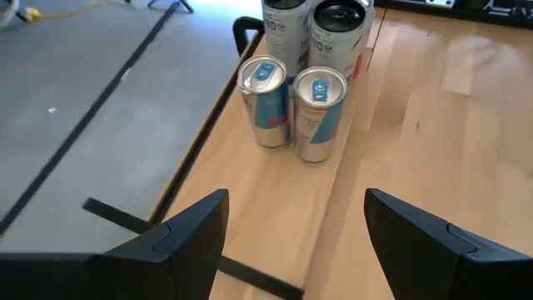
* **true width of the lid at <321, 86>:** 0.052 meters
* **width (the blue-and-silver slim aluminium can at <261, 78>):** 0.048 meters
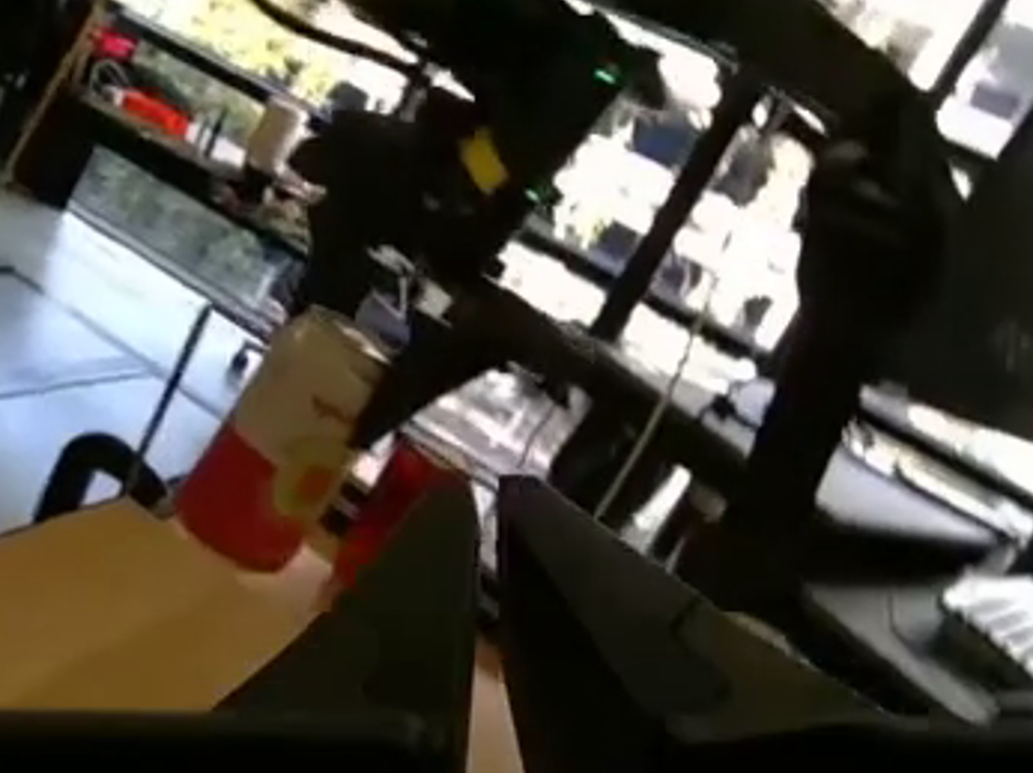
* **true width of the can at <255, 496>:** 0.060 meters
